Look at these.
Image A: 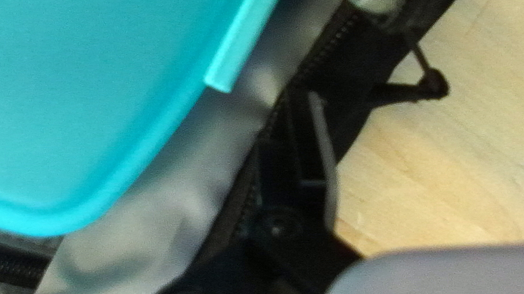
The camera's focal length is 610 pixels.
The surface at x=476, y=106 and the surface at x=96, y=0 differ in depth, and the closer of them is the surface at x=96, y=0.
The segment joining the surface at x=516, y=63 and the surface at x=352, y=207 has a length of 0.09 metres.
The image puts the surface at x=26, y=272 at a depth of 0.22 metres.
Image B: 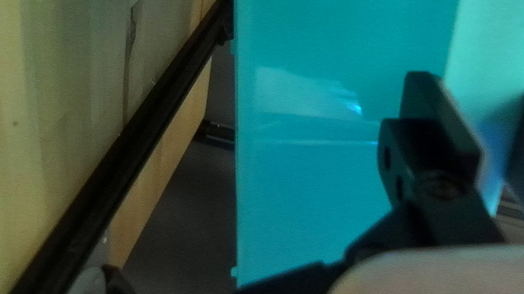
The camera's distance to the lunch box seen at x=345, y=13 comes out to 0.16 metres.
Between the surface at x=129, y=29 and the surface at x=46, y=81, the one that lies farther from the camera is the surface at x=129, y=29.
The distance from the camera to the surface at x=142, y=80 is 0.44 metres.
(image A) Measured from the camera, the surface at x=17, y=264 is 0.21 metres away.
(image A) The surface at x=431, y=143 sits 0.24 metres from the camera.
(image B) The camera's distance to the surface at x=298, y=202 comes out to 0.19 metres.
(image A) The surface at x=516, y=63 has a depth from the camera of 0.24 metres.
